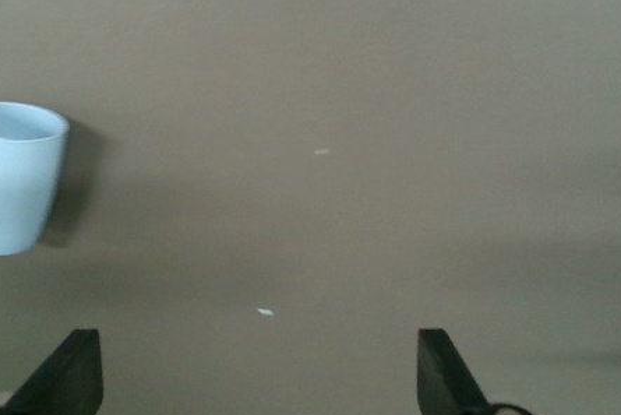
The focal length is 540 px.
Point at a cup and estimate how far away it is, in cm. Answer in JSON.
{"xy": [6, 144], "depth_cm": 37.9}
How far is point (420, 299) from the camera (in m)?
0.45
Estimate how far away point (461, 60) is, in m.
0.40
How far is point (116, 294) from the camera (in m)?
0.47
